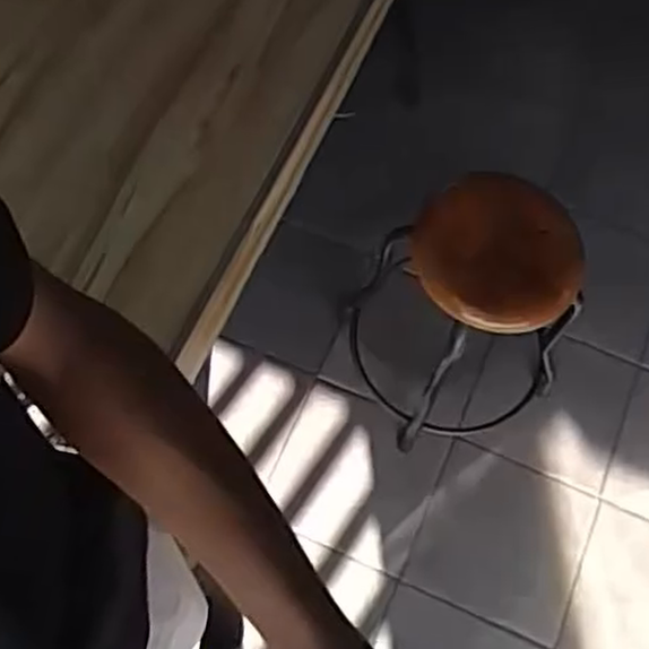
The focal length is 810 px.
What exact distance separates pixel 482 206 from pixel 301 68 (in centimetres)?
35.5

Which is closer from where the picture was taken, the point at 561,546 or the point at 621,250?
the point at 561,546

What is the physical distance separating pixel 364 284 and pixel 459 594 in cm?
58.8

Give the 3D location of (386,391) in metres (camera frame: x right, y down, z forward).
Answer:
(0.120, 0.131, 1.586)

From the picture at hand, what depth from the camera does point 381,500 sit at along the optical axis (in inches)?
58.55

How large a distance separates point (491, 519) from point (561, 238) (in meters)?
0.574

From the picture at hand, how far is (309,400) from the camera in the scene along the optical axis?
4.927 ft

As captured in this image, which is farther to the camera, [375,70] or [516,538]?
[375,70]

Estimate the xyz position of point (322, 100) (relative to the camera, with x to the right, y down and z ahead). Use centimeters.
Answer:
(-0.2, -26.8, 96.7)

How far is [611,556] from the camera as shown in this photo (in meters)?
1.446

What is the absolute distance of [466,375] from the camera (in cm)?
148.7

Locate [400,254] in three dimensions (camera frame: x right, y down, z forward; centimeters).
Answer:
(13.9, -12.7, 147.9)

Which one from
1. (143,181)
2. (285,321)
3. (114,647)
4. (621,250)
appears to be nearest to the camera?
(114,647)

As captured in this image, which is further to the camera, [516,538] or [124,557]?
[516,538]

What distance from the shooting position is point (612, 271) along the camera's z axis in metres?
1.646

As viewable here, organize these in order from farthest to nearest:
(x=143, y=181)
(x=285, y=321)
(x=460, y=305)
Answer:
(x=285, y=321)
(x=460, y=305)
(x=143, y=181)

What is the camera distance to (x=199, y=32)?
97.8 cm

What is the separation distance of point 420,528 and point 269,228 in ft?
2.512

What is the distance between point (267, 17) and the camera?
989 millimetres

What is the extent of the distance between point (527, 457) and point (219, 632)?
628mm

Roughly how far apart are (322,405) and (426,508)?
0.875 ft

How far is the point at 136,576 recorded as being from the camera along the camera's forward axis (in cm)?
53.9

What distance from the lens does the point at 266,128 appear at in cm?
94.4
